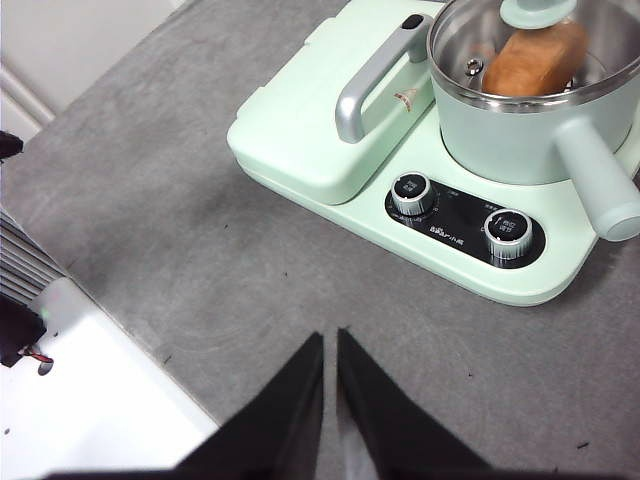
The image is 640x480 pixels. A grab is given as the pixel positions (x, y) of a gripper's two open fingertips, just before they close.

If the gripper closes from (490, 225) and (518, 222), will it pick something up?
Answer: No

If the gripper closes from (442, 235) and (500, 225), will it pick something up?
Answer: No

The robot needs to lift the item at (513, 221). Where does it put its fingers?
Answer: [[475, 241], [535, 225]]

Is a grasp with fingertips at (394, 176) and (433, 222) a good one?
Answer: Yes

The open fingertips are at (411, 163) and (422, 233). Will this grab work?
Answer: No

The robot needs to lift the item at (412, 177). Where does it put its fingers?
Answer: [[402, 166], [426, 231]]

